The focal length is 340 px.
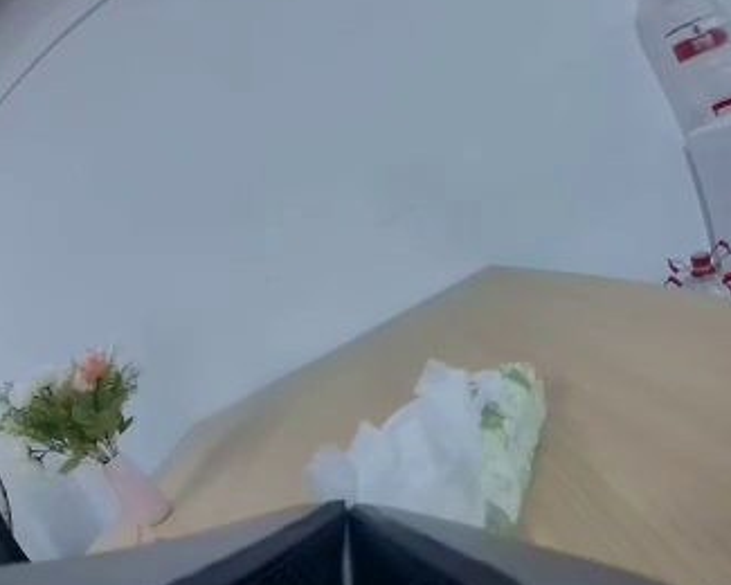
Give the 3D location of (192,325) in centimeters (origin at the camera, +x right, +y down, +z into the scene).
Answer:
(-48.9, 8.3, 89.8)

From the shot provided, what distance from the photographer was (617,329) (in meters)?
0.33

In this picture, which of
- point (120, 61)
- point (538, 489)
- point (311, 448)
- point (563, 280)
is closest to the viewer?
point (538, 489)

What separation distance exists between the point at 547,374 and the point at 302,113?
84.0 centimetres

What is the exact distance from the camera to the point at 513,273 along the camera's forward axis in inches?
28.38

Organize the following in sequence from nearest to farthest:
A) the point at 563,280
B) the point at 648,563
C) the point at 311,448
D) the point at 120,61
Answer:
the point at 648,563, the point at 311,448, the point at 563,280, the point at 120,61

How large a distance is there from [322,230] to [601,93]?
3.039 ft

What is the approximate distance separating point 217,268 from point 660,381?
0.93 metres

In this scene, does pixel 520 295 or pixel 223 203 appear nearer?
pixel 520 295

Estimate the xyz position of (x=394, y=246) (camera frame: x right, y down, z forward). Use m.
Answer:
(0.076, -0.121, 0.891)

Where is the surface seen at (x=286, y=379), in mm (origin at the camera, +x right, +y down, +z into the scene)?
(-208, 225, 858)

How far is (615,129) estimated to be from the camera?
0.86m

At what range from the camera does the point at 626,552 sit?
12.2 centimetres

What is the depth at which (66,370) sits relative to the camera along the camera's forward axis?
38.0 centimetres

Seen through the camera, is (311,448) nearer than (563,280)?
Yes

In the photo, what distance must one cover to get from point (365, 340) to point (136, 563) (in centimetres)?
76.1

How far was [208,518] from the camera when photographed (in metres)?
0.36

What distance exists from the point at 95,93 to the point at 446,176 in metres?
1.07

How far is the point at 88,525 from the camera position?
3.194 feet

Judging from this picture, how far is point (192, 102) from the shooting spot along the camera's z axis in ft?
2.74

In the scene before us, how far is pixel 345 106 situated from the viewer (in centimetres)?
85.0

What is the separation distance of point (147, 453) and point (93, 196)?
836 mm

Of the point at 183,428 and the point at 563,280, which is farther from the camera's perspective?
the point at 183,428
